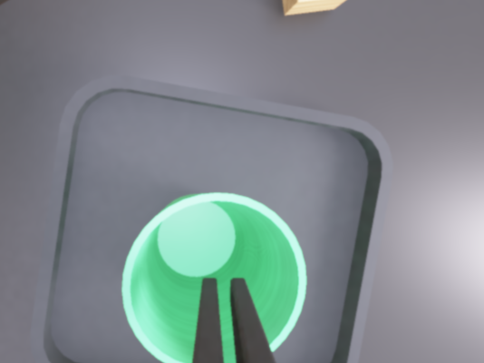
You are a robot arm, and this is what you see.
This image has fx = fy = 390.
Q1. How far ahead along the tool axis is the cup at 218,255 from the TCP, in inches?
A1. 2.7 in

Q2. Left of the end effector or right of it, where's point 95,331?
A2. left

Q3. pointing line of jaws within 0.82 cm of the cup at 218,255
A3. no

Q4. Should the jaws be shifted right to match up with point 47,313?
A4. no

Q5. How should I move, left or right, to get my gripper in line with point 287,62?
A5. right

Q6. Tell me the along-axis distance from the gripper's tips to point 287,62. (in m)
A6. 0.105 m

